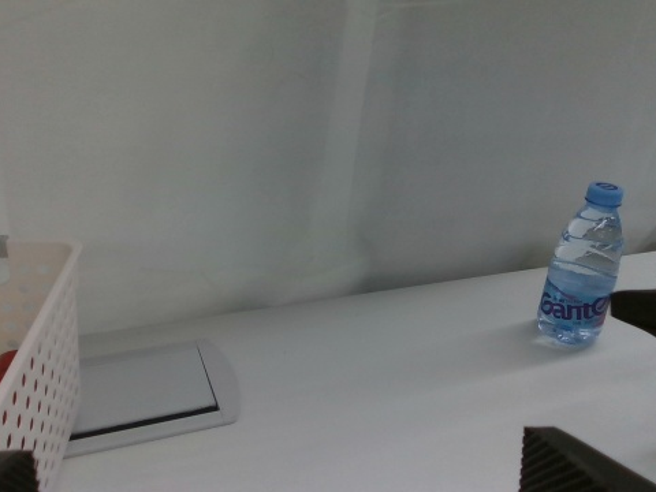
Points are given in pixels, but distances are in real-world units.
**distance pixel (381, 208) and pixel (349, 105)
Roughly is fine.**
Around 0.13 metres.

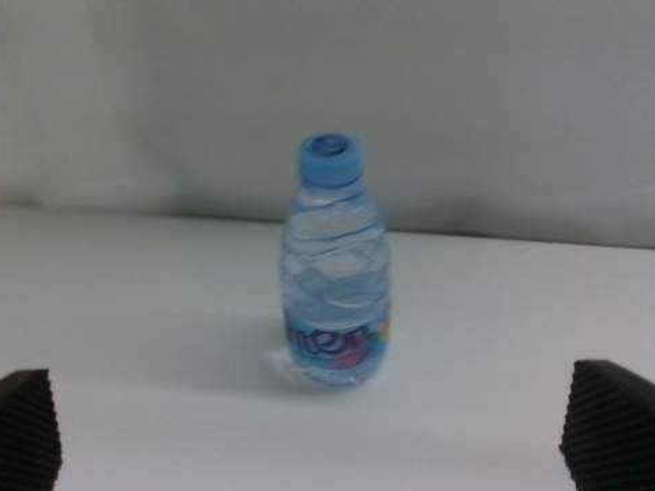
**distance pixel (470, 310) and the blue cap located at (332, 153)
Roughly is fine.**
Around 0.19 metres.

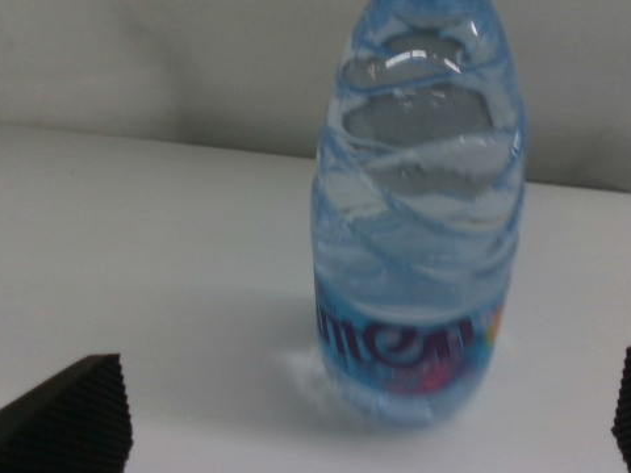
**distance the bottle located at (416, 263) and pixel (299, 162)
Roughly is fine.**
Around 0.19 metres.

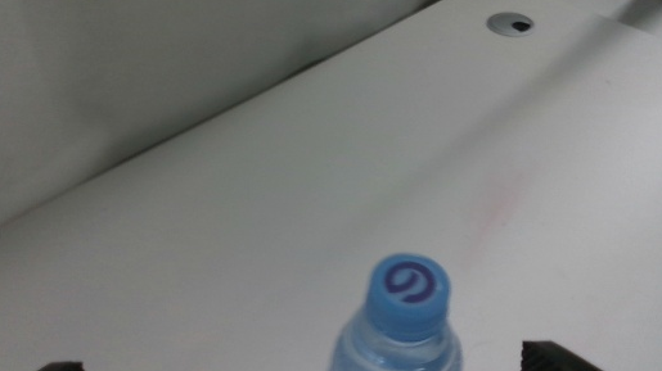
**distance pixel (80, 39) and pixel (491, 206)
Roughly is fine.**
Around 0.31 metres.

